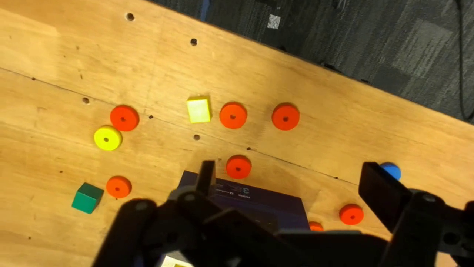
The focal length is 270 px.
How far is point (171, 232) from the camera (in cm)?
11.3
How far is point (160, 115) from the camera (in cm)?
37.9
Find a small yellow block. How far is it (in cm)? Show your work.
Location: (199, 109)
Endpoints: (197, 96), (200, 122)
Apparent size = √((200 − 197)² + (122 − 96)²) = 26 px
Real size ≈ 3.5 cm
Distance from the camera = focal length × real size / apparent size = 270 × 3.5 / 26 = 36.3 cm
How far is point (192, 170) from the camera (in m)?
0.416
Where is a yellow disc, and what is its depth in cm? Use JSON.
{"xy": [107, 138], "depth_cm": 38.6}
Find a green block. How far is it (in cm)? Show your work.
Location: (87, 198)
Endpoints: (81, 211), (92, 185)
Apparent size = √((92 − 81)² + (211 − 185)²) = 28 px
Real size ≈ 4.2 cm
Distance from the camera = focal length × real size / apparent size = 270 × 4.2 / 28 = 40.5 cm
